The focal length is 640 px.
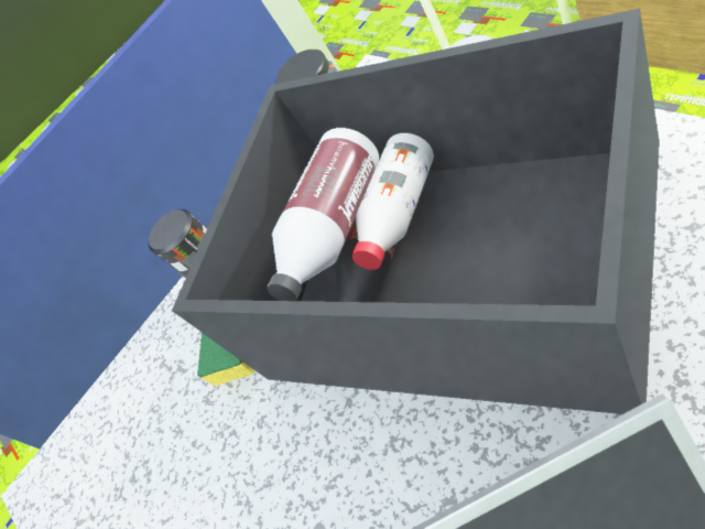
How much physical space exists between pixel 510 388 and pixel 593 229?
19.8 centimetres

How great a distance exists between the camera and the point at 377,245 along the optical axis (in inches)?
24.90

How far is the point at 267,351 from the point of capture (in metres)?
0.642

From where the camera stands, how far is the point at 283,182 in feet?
2.452

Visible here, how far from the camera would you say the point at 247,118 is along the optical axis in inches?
45.62

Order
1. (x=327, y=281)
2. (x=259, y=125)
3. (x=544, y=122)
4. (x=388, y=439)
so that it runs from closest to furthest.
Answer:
(x=388, y=439), (x=544, y=122), (x=259, y=125), (x=327, y=281)

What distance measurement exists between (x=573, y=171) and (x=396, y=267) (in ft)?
0.724

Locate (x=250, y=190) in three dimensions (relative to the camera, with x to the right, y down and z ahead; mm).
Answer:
(-112, -81, 696)

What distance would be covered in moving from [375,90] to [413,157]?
3.32 inches

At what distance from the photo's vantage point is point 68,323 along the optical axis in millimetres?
1065

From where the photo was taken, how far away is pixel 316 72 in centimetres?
76.0

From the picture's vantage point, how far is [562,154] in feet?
2.305

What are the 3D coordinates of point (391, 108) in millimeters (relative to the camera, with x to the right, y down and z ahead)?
(44, -174, 710)

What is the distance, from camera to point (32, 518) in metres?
0.791

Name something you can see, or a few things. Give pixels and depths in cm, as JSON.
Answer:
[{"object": "bottle", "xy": [322, 209], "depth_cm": 62.0}]

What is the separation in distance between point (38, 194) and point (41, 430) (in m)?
0.422

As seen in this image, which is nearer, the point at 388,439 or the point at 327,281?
the point at 388,439

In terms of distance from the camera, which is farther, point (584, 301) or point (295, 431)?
point (295, 431)
